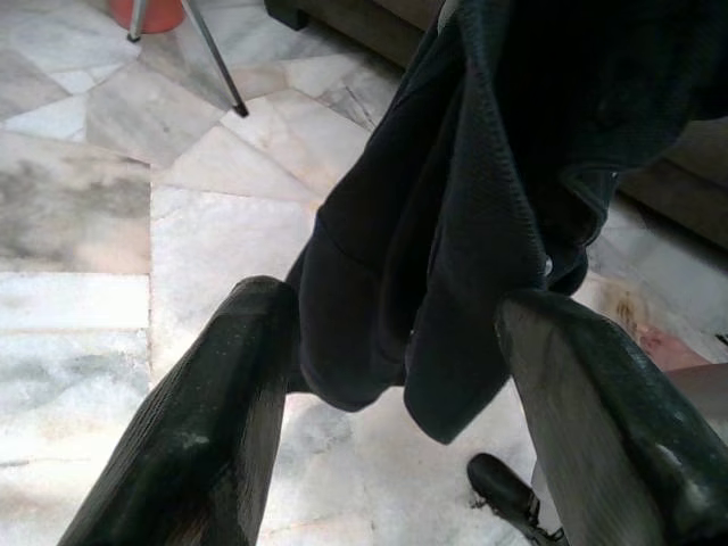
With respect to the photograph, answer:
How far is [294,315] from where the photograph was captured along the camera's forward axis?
0.092 m

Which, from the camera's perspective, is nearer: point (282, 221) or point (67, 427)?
point (67, 427)

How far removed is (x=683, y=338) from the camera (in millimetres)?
926

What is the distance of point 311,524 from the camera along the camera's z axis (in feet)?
2.200

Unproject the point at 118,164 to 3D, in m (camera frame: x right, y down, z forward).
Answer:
(-0.517, -0.225, 0.949)

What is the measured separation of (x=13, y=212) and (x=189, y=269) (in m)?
0.353

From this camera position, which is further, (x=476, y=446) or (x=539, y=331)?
(x=476, y=446)

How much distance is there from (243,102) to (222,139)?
11.1 cm

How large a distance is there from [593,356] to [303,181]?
0.974 meters

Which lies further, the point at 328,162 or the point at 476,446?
the point at 328,162

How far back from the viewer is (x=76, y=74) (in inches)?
41.93

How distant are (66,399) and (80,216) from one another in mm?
358

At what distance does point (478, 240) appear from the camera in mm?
102

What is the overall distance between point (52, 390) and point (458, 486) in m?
0.648

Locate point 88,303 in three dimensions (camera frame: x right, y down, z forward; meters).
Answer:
(-0.483, 0.052, 0.789)

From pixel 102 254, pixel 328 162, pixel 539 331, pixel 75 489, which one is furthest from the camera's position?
pixel 328 162

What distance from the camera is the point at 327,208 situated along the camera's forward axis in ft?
0.571

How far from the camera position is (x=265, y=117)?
1084 millimetres

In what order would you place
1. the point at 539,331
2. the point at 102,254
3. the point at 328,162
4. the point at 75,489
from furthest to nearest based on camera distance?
the point at 328,162, the point at 102,254, the point at 75,489, the point at 539,331

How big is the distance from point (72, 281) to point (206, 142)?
40.3 centimetres

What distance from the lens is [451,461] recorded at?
73.3 cm

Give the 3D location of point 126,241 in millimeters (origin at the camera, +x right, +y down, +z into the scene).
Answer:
(-453, -59, 861)

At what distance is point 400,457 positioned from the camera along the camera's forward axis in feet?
2.395
